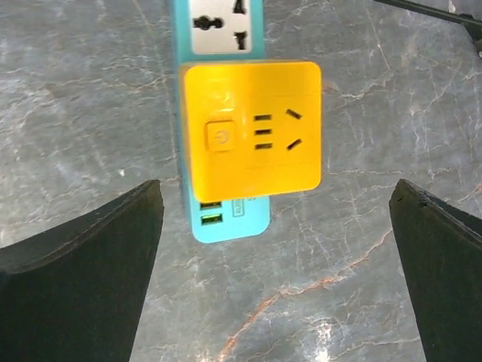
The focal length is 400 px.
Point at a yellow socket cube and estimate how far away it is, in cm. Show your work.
Location: (251, 100)
Edge pixels: (249, 60), (255, 196)
Apparent size = sqrt((255 - 249)**2 + (196 - 60)**2) = 136 px
Real size ~ 5.9 cm
Depth = focal length * real size / apparent size = 400 * 5.9 / 136 = 17.4 cm
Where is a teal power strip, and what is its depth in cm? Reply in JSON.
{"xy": [232, 219], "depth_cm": 23.9}
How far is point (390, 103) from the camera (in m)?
0.300
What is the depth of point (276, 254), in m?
0.290
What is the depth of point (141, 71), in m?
0.236
